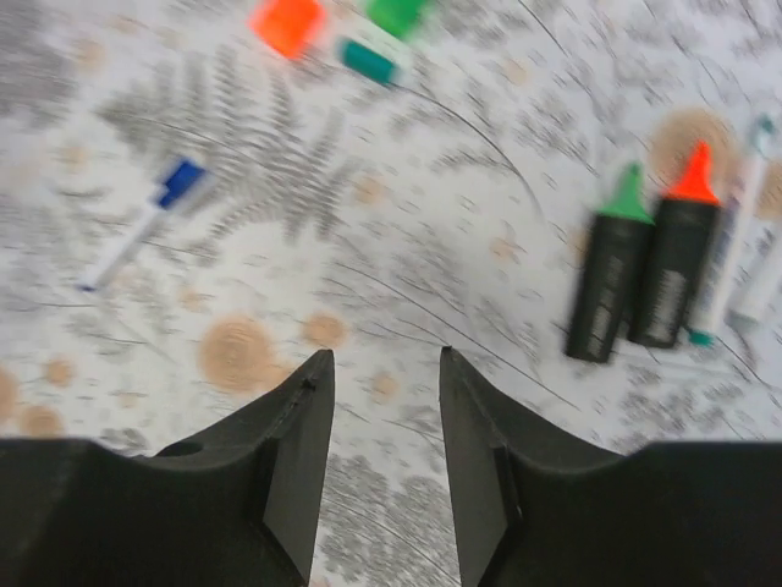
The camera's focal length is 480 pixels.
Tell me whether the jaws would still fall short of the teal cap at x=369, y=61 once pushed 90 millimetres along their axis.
Yes
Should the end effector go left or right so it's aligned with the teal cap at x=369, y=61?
left
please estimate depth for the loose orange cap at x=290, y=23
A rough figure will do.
Somewhere near 247 millimetres.
